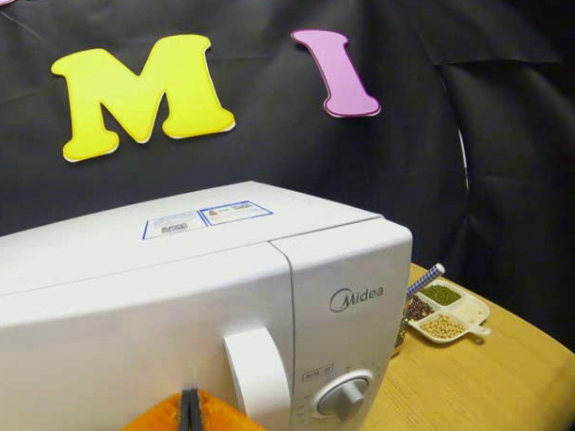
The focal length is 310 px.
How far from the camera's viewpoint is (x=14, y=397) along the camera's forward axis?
0.244 feet

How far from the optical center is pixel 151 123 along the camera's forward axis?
1.706 feet

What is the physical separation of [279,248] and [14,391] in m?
0.156

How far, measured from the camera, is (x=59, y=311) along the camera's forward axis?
0.085 meters

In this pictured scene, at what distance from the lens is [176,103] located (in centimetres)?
53.9

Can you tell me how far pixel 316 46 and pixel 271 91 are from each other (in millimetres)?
205

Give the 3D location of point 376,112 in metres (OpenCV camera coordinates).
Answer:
(0.242, -0.295, 0.705)

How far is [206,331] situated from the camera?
0.109 meters

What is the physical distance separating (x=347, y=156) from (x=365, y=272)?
58.8 centimetres

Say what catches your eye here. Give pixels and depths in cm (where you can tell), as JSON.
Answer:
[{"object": "round knob", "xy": [343, 395], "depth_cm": 14.7}, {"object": "white microwave", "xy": [123, 320], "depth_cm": 9.4}, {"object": "wooden table", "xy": [462, 405]}, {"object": "bean tray", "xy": [448, 311], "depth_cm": 37.8}, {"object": "door handle", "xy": [257, 376], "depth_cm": 10.2}]

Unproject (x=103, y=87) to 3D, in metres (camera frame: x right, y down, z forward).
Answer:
(-0.331, -0.307, 0.468)

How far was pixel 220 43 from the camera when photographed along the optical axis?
56.5 centimetres

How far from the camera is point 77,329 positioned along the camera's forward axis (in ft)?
0.285

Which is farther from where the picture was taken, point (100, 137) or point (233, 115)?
point (233, 115)

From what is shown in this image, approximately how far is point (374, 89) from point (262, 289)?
74.8cm

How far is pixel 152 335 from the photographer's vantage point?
3.94 inches

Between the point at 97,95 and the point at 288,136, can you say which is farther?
the point at 288,136

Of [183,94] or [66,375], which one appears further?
[183,94]
